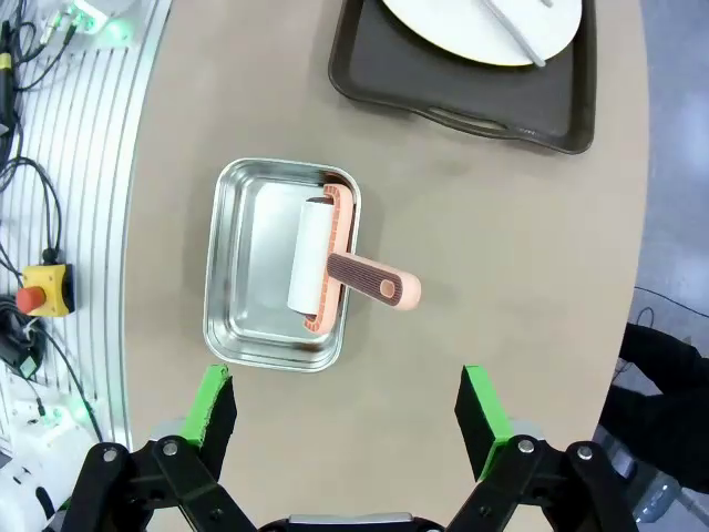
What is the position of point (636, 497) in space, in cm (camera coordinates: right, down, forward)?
(102.2, 81.3, 104.1)

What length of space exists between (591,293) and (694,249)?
4.726ft

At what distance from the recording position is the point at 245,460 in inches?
16.74

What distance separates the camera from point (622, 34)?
0.372m

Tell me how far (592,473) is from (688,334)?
6.172ft

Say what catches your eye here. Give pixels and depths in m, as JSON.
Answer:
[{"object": "small steel pan", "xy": [278, 267], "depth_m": 0.397}, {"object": "roller", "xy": [308, 258], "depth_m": 0.351}]

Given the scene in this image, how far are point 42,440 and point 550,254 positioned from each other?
79.0 centimetres

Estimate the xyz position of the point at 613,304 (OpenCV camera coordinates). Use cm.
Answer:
(31.0, 3.7, 41.5)

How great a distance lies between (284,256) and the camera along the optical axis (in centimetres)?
39.6

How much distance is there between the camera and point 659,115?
3.900 feet

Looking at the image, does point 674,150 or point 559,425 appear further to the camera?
point 674,150

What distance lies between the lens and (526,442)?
0.092m

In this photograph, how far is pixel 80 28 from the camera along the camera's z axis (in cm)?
45.4

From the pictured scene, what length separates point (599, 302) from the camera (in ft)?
1.358

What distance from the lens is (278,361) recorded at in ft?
1.177

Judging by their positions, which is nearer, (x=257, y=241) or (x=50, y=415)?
(x=257, y=241)

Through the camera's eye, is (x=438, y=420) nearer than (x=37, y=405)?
Yes

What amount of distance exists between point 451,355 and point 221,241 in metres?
0.262
